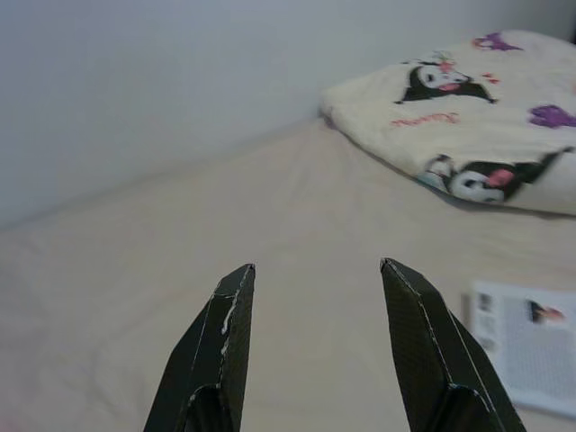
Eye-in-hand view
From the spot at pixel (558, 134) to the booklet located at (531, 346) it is 447 millimeters.
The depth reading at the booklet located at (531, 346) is 404 millimeters.
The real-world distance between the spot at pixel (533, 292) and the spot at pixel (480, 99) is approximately 525 millimeters.
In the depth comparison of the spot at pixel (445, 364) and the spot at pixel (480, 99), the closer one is the spot at pixel (445, 364).
